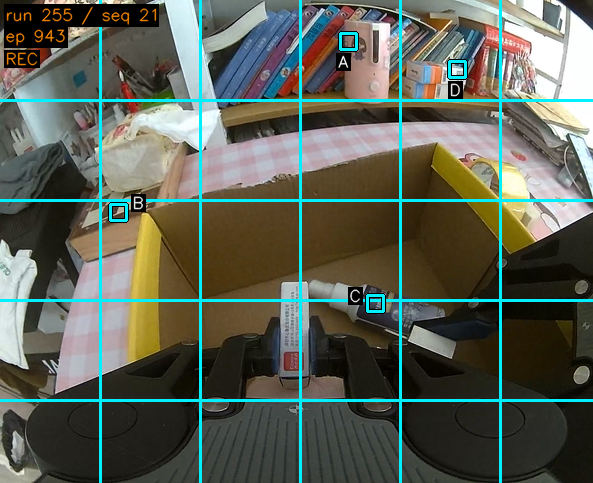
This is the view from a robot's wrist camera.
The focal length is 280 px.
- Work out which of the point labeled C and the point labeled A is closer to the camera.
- The point labeled C is nearer the lens.
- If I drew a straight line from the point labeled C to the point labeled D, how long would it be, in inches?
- Around 22.2in, point to point.
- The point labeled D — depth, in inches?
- Roughly 16.6in.
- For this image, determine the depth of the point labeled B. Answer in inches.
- Roughly 11.5in from the viewpoint.
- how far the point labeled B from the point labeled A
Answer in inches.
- ~17.9in
